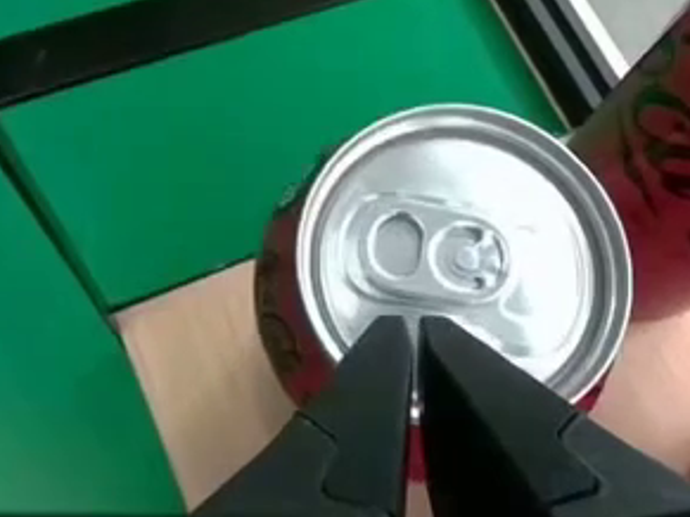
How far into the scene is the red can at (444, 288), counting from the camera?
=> Roughly 12.0 centimeters from the viewpoint.
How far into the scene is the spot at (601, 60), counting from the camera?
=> Roughly 32.5 centimeters from the viewpoint.
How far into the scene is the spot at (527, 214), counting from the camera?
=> Roughly 12.7 centimeters from the viewpoint.
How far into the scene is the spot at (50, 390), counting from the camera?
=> Roughly 27.0 centimeters from the viewpoint.
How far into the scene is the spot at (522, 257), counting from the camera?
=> Roughly 12.5 centimeters from the viewpoint.
